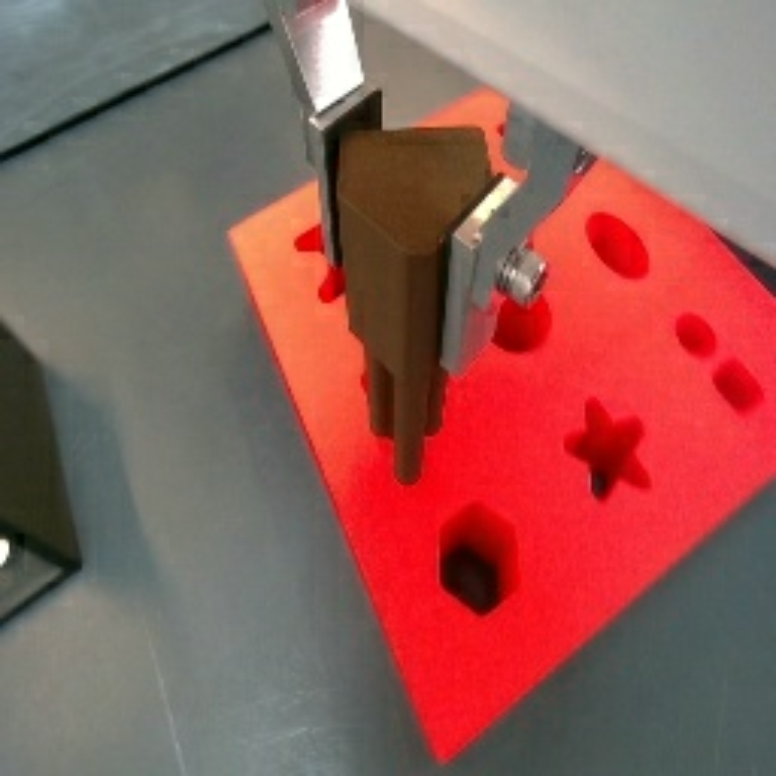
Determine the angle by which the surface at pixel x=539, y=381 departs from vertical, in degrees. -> Around 89 degrees
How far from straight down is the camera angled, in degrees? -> Around 30 degrees
